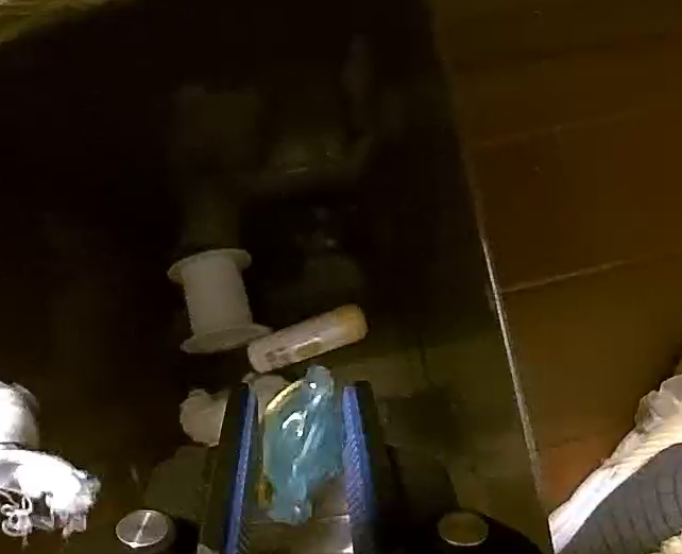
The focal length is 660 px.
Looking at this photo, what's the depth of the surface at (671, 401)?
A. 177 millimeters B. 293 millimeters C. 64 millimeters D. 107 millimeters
B.
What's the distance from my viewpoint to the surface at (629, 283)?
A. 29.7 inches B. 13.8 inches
B.
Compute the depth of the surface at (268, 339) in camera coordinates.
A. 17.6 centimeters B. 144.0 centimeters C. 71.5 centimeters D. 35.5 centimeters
D.
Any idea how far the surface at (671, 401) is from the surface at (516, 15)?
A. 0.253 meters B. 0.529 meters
A.
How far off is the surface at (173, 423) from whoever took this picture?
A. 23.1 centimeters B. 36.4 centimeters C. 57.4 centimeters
B.
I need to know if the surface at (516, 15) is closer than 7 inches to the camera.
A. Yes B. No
B.
